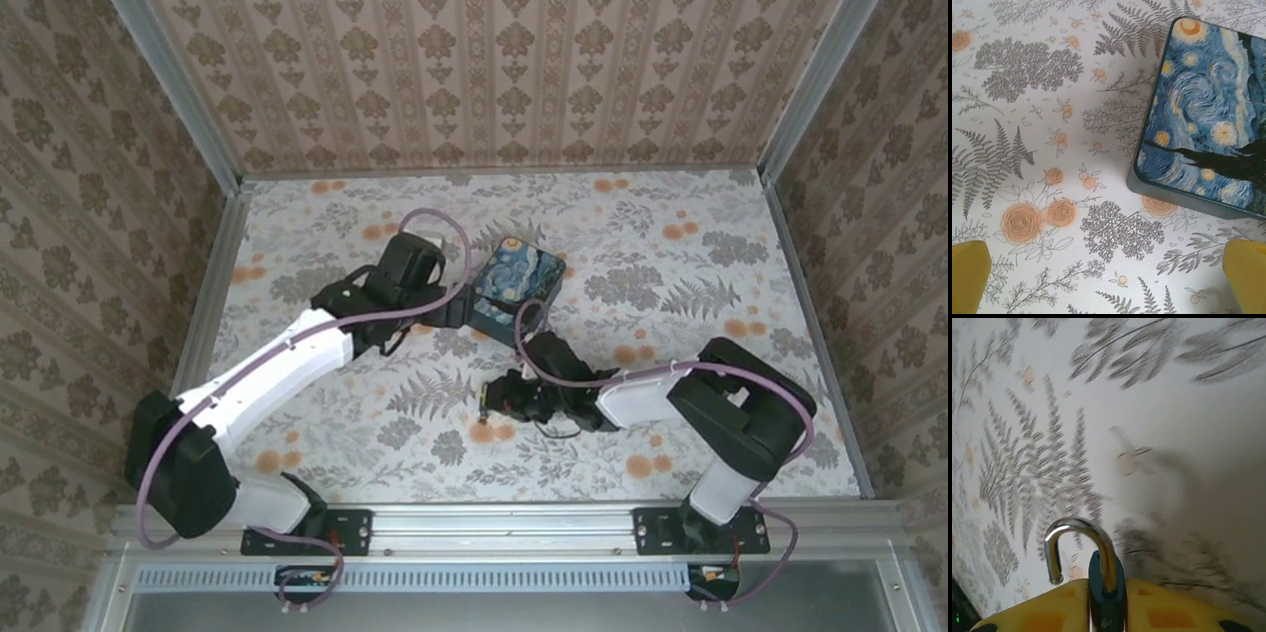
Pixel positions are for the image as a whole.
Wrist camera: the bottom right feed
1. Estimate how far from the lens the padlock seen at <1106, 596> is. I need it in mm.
approximately 83 mm
